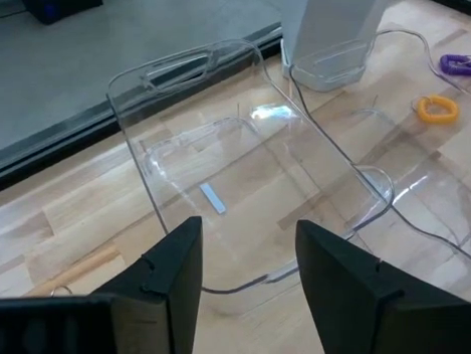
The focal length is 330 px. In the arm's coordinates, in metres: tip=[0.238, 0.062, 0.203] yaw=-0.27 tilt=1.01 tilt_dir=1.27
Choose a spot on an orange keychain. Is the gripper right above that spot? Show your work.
Orange keychain: pixel (429, 118)
Where the gripper would land: (225, 351)
Gap right in the image ~ 0.264 m
Gap up in the image ~ 0.267 m
Image right, in the arm's axes = (cos(yaw), sin(yaw)) = (cos(-0.27), sin(-0.27)) = (0.964, -0.267)
Image up, in the arm's axes = (-sin(yaw), cos(yaw)) = (0.267, 0.964)
Move = gap right * image right + gap up * image up = 0.264 * (0.964, -0.267) + 0.267 * (0.267, 0.964) = (0.326, 0.187) m
New position = tip + move = (0.238, 0.062) + (0.326, 0.187) = (0.564, 0.249) m
Distance to move = sqrt(0.326**2 + 0.187**2) = 0.376 m
Lined up (within 0.02 m)? 0.376 >= 0.02, so no
